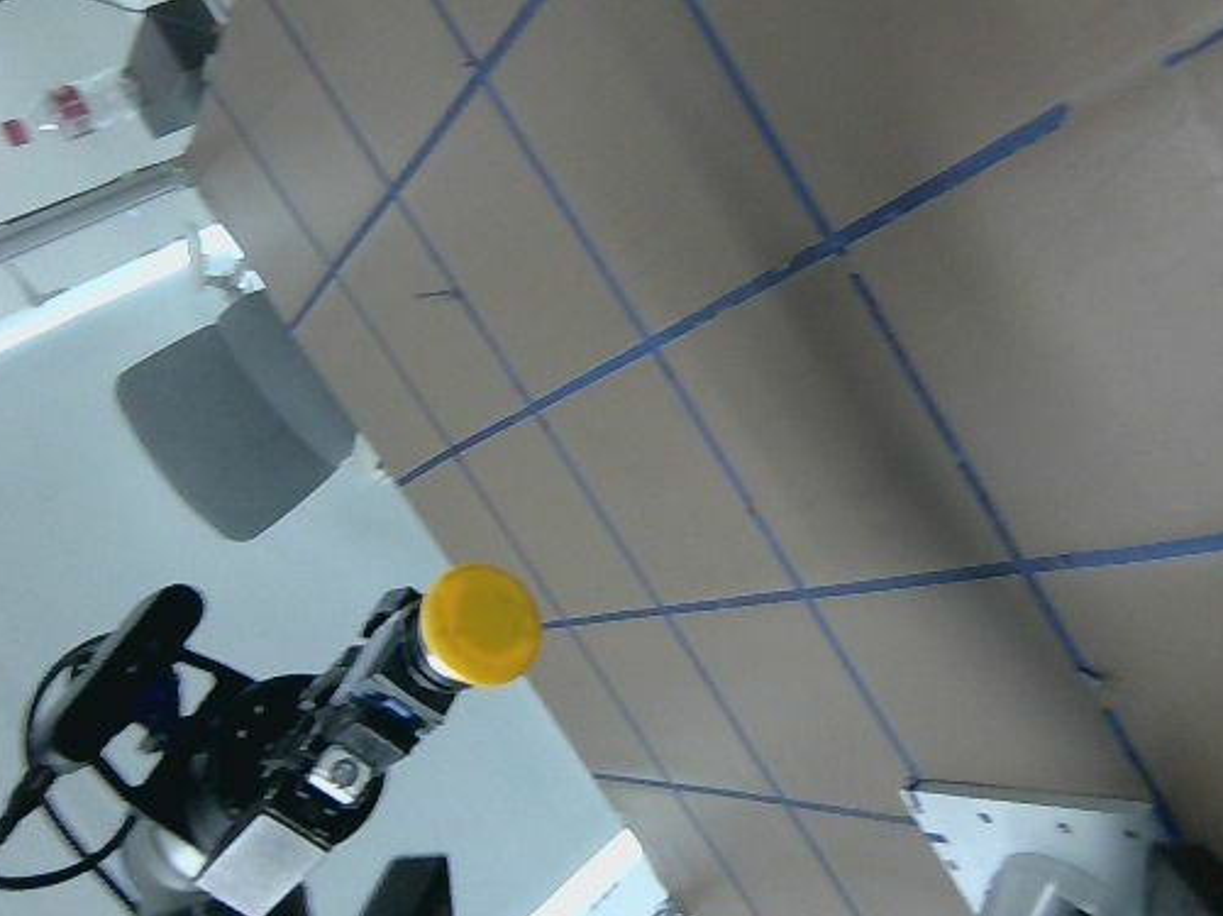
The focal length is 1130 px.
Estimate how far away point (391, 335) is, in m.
1.218
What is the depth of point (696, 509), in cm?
97.9
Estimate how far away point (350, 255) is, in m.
1.178
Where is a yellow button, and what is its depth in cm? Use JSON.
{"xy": [477, 611], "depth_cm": 47.0}
